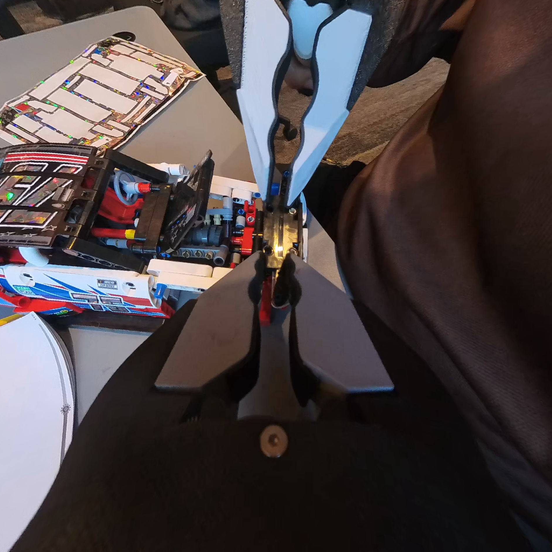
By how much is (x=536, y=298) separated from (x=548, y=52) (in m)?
0.11

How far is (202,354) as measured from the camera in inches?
2.86

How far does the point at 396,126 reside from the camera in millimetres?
1244

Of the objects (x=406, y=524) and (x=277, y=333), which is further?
(x=277, y=333)

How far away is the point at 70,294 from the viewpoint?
0.15 meters

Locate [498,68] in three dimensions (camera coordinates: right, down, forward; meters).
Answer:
(0.112, -0.104, 0.118)

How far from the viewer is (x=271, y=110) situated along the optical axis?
138 mm

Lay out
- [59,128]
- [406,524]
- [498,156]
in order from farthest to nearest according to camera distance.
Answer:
[59,128] → [498,156] → [406,524]

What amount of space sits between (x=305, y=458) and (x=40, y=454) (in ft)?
0.64

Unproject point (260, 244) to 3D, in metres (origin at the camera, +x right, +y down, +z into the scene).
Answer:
(-0.011, -0.022, 0.166)

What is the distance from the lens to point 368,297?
0.17m

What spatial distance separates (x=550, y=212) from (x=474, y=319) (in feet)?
0.17

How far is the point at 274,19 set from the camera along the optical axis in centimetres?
12.3

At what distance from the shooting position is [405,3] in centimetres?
18.2

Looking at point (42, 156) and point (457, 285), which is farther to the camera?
point (42, 156)

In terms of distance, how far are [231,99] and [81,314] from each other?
0.67m

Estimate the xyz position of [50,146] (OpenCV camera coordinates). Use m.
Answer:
(-0.143, -0.082, 0.150)

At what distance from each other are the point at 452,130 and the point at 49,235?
9.61 inches

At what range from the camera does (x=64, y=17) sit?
1472 millimetres

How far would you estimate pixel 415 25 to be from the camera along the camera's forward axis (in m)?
0.20

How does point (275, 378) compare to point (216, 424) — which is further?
point (275, 378)

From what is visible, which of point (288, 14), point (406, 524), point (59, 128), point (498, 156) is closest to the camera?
point (406, 524)

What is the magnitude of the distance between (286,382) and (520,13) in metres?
0.23
